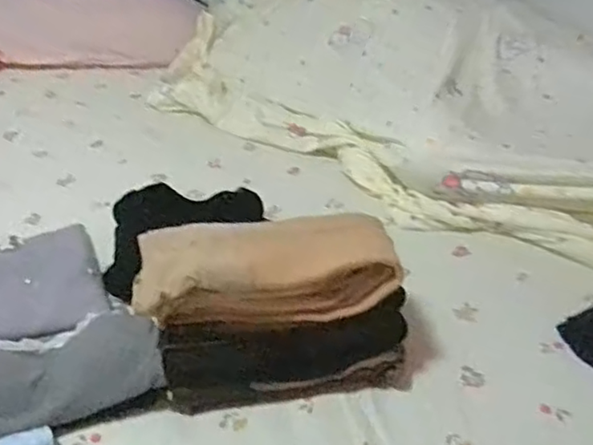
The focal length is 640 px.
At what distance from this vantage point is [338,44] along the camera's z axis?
1.423 metres

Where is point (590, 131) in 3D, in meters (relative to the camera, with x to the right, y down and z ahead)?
(0.491, -0.149, 1.110)

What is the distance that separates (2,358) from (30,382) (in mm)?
46

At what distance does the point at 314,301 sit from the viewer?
735 millimetres

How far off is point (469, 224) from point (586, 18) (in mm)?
948

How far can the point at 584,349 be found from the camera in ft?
2.669

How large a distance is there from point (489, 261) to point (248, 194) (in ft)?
1.275

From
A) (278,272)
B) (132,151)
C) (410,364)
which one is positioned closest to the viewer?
(278,272)

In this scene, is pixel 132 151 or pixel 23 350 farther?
pixel 132 151

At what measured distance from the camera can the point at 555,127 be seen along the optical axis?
1126mm

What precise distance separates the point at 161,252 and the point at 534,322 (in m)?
0.501

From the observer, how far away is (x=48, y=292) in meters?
0.870

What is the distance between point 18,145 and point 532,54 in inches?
41.73

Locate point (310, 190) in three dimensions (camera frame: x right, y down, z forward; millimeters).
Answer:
(23, -56, 1170)

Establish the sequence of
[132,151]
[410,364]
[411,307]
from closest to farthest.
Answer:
[410,364] < [411,307] < [132,151]

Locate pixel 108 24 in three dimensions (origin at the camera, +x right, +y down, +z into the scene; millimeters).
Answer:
(-546, -568, 1864)

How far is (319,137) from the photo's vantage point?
4.135 feet

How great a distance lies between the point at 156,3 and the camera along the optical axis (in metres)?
1.970

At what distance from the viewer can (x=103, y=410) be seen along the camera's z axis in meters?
0.713

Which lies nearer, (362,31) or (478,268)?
(478,268)

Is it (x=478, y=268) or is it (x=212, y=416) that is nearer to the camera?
(x=212, y=416)

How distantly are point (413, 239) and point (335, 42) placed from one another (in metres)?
0.596

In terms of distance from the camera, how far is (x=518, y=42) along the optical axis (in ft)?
4.482
